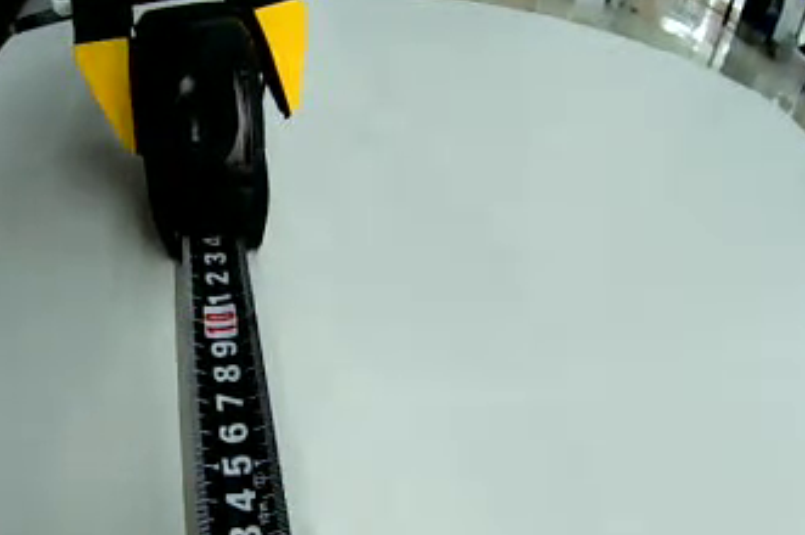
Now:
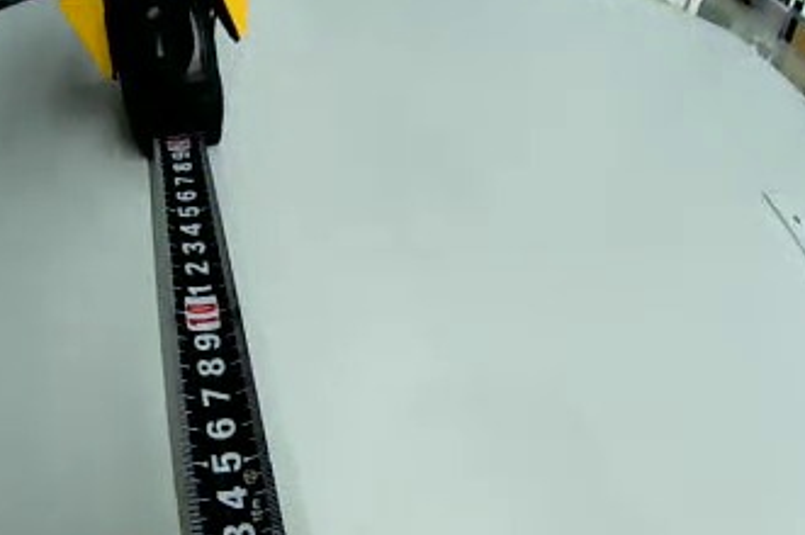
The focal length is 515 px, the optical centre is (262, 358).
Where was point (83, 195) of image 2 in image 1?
[93, 296]
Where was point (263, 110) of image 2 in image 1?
[308, 201]
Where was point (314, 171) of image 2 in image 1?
[366, 291]
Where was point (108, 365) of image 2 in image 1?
[116, 531]
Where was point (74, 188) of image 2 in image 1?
[83, 284]
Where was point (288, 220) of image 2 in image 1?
[334, 358]
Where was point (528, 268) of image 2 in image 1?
[596, 429]
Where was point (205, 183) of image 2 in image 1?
[238, 301]
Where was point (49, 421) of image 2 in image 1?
out of view
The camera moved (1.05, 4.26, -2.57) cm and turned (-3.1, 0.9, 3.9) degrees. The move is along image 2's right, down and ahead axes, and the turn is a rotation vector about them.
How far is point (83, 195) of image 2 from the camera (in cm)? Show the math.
Same point in image 1: (93, 296)
Lens distortion: too large to triangulate
Depth ≈ 20.8 cm
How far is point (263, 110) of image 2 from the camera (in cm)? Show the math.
Same point in image 1: (308, 201)
Lens distortion: too large to triangulate
Depth ≈ 22.9 cm
